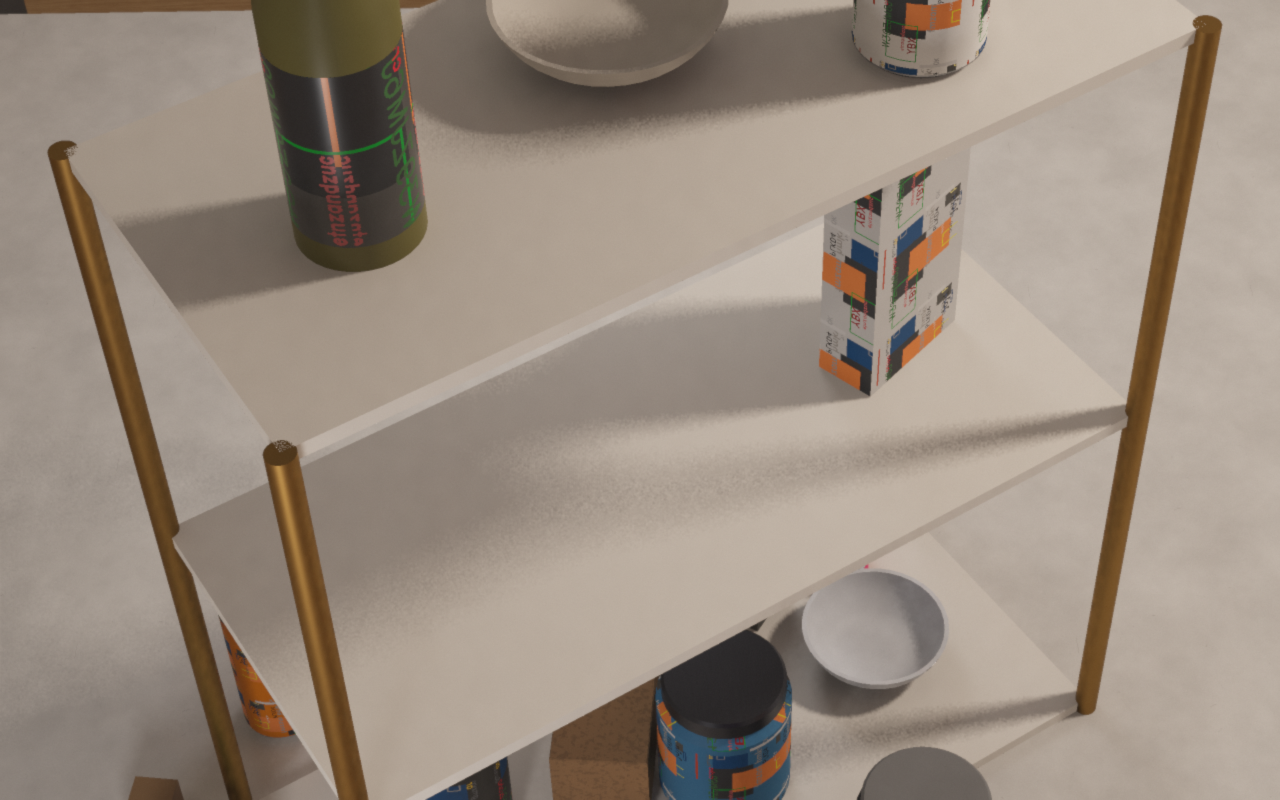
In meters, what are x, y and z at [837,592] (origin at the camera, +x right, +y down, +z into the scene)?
(0.135, 0.132, 1.619)

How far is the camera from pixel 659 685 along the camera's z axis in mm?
1481

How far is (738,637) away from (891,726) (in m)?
0.151

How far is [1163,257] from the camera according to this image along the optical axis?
50.17 inches

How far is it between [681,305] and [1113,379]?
18.90 inches

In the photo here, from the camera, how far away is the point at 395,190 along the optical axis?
3.418ft

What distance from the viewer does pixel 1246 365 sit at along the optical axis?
179.4 centimetres

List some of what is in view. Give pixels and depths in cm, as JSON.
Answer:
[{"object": "box", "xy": [892, 273], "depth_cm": 132.9}]

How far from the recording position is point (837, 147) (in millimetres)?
1114

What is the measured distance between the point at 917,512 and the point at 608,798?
32.1 cm

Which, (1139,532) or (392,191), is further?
(1139,532)

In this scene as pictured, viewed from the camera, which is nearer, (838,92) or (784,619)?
(838,92)

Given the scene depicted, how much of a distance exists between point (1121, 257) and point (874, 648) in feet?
1.480

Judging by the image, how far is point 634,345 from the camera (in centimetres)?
142.3

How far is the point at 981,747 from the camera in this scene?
1.554 metres

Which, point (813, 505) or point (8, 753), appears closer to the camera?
point (813, 505)

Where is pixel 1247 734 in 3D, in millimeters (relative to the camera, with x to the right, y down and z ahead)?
(402, 221, 1564)

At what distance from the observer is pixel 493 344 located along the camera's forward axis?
1031 mm
